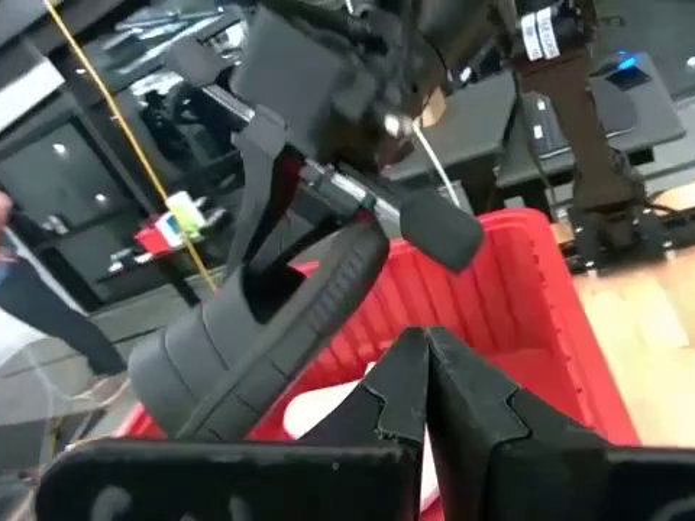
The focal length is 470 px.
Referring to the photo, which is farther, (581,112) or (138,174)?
(138,174)

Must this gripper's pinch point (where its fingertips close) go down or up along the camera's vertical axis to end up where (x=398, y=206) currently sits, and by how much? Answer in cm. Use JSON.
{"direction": "up", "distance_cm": 4.7}

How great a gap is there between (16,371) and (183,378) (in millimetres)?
5419

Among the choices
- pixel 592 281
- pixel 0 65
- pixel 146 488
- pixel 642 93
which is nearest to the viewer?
pixel 146 488

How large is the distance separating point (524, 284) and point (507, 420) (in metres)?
0.54

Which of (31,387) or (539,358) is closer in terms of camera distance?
(539,358)

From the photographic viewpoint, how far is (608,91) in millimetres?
1070

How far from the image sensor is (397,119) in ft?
0.67

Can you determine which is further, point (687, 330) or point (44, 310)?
point (44, 310)

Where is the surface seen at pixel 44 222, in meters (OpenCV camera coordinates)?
(-3.010, -0.381, 4.856)

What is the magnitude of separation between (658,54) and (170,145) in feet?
12.68

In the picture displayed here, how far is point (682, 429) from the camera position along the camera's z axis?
0.44 m

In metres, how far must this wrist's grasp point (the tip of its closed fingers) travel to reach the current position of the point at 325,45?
0.14

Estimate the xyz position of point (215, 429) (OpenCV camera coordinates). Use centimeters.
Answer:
(-6.4, 8.2, 23.2)

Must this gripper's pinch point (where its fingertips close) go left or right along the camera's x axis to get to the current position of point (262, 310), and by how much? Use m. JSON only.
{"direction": "left", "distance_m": 0.063}

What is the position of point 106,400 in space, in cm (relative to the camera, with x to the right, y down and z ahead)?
(-164.8, 96.0, 330.8)

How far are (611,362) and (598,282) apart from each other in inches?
6.62

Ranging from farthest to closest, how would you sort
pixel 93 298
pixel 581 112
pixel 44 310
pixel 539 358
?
pixel 93 298 → pixel 44 310 → pixel 539 358 → pixel 581 112

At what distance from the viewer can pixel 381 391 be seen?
7.0 cm

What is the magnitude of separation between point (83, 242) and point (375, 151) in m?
5.37

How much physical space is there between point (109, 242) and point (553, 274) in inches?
200.01

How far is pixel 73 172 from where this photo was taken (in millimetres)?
4502

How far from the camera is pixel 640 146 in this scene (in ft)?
2.76

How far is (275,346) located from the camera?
0.745ft

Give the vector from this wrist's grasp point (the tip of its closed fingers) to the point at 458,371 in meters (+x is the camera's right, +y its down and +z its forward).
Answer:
(0.001, -0.002, -0.031)

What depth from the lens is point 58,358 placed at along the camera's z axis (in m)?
4.54

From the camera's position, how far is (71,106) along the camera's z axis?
4.13m
